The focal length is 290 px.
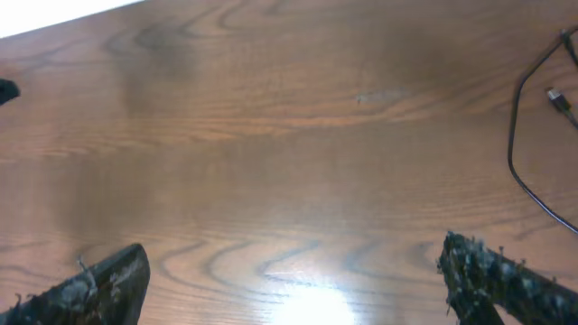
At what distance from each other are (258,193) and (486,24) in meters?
0.443

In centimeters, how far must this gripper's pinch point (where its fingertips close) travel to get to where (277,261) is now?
38.9

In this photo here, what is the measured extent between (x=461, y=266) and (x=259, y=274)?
423 millimetres

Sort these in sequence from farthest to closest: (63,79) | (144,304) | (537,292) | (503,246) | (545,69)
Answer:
(63,79) > (144,304) > (545,69) > (503,246) > (537,292)

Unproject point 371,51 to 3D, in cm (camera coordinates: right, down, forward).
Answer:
(14.2, -18.4, 48.7)

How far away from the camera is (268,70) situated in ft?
1.748

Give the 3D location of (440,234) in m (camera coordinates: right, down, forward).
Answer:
(0.216, 0.102, 0.408)

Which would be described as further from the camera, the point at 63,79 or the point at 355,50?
the point at 63,79

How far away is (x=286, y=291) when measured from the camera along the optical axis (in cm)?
45.1

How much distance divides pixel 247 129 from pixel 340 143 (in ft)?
0.546

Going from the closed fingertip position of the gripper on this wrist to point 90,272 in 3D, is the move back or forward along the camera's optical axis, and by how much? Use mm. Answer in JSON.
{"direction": "back", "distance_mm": 21}

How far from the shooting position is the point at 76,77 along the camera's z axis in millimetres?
669

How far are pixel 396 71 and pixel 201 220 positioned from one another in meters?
0.410

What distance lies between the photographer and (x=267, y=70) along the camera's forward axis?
1.750 feet

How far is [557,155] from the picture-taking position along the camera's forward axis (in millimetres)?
388

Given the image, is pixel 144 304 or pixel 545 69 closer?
pixel 545 69

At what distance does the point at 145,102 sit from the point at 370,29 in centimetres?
45.4

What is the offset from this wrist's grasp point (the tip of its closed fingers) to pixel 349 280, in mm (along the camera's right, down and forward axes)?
(94, 140, 335)

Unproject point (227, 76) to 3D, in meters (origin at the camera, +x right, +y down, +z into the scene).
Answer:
(-0.112, -0.161, 0.555)

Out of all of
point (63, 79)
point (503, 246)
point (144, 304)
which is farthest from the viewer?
point (63, 79)

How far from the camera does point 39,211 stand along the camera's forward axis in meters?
0.620

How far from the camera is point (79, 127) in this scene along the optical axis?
2.084 feet

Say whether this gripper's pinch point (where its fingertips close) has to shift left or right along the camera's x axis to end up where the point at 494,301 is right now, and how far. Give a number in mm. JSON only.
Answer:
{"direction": "right", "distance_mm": 52}

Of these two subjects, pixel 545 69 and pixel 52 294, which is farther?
pixel 545 69

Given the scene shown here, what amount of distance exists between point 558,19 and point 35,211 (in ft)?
3.287

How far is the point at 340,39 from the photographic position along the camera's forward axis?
0.506 metres

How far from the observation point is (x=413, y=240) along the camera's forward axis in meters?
0.416
